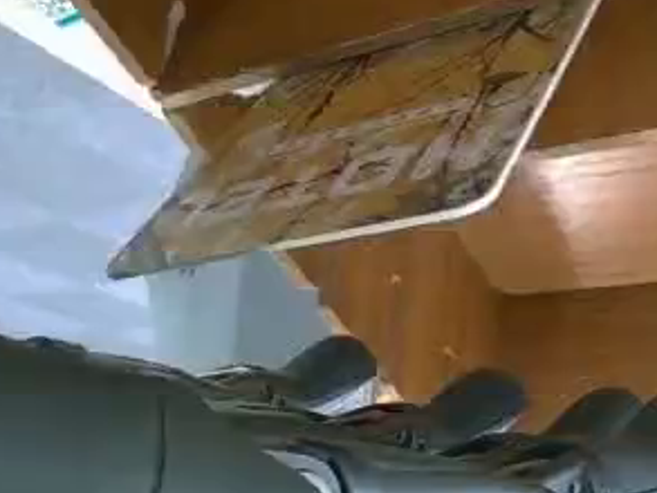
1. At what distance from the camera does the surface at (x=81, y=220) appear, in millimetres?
2739 millimetres.
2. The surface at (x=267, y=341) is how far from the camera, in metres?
The camera is 1.166 metres from the surface at (x=267, y=341).
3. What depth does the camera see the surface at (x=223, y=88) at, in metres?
0.156 metres from the camera.
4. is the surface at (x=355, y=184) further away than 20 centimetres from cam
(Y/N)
N
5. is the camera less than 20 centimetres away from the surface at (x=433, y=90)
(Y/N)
Y
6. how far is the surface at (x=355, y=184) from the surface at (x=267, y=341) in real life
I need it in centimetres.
Around 106.7 centimetres.
